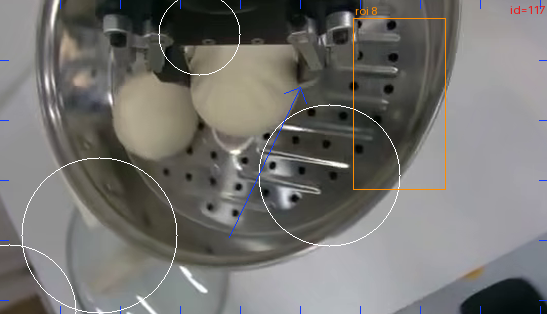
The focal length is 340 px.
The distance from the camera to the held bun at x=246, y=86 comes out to 8.5 in.
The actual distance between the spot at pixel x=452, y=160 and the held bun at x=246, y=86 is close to 10.6 in.
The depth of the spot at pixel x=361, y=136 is 10.0 in.
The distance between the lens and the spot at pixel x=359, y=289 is 16.2 in.
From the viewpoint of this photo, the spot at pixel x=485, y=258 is 14.5 in away.
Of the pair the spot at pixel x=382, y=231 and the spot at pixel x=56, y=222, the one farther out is the spot at pixel x=56, y=222.
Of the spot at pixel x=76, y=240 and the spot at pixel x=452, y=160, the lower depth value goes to the spot at pixel x=452, y=160.
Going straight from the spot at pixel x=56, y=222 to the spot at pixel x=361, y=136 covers 20.9 in.
